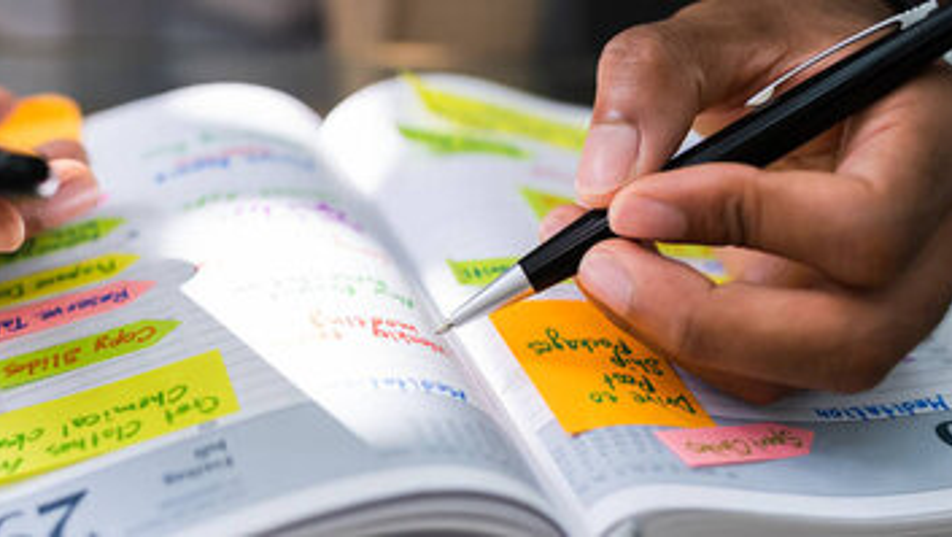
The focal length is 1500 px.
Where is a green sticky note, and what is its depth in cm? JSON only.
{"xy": [497, 117], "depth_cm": 49.0}
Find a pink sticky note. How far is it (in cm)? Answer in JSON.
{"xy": [55, 311], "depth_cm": 38.2}
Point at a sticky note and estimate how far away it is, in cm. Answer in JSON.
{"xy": [49, 433], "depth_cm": 33.7}
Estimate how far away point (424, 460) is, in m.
0.308
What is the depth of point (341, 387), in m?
0.331
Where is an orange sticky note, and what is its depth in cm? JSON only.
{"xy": [594, 368], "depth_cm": 35.3}
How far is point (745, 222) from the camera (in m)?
0.327
